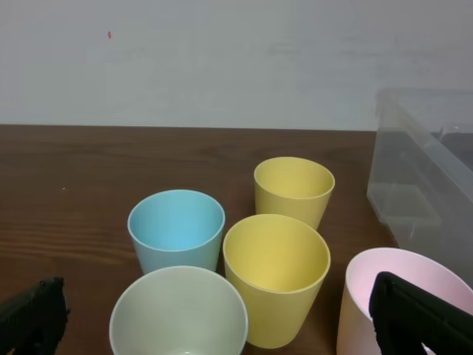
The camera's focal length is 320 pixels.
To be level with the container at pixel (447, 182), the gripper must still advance 13.1 cm.
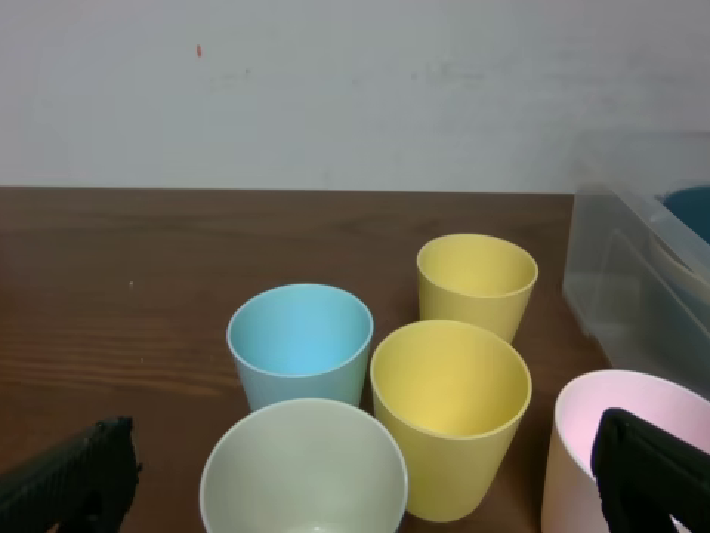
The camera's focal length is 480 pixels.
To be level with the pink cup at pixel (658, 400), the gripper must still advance 10.2 cm.
